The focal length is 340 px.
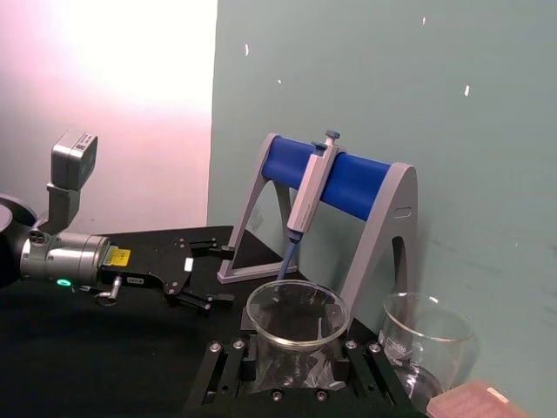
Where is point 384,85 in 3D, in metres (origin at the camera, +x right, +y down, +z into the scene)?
(0.154, -0.177, 0.488)

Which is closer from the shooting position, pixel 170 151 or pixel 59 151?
pixel 59 151

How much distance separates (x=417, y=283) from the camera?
18.07 inches

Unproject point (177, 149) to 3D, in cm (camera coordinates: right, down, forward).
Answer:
(-30.9, -18.7, 106.8)

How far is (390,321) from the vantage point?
0.363 m

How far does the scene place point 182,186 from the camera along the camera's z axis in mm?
1118

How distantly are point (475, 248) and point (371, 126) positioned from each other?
0.746 ft

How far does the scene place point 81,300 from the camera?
0.520 m

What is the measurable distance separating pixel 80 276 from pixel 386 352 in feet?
1.111

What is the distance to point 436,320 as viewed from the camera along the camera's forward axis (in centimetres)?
39.7

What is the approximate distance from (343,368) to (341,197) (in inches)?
11.67

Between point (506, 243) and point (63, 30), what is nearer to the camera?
point (506, 243)

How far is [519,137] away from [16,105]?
106.0 centimetres

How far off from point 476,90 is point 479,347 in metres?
0.292

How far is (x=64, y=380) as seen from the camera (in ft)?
1.230

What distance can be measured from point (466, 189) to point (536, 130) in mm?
90

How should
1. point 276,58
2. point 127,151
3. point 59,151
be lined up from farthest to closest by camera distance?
point 127,151 → point 276,58 → point 59,151

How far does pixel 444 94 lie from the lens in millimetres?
411

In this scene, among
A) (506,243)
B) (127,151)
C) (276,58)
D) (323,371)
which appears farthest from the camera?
(127,151)

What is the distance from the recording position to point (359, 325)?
1.782 feet

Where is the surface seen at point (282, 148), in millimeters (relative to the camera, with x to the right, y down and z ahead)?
(10, -98, 553)

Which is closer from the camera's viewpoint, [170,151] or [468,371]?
[468,371]

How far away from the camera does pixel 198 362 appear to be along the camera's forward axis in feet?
1.393
